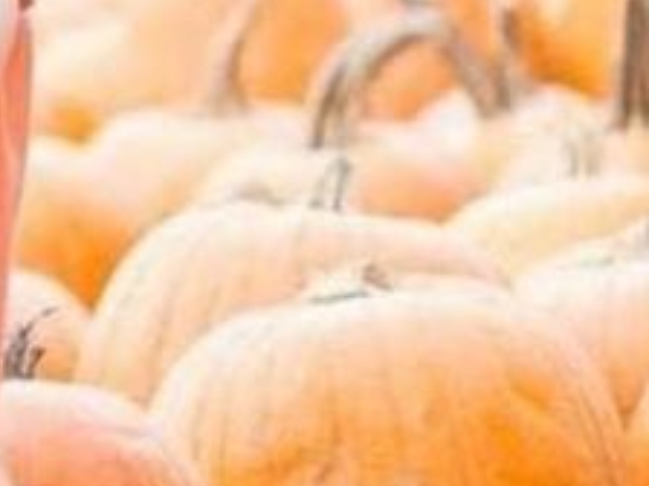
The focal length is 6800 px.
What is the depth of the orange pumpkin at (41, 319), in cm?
663.3
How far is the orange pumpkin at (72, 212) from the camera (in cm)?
747.3
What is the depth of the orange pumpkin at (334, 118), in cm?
738.5
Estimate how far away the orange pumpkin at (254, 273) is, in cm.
628.0
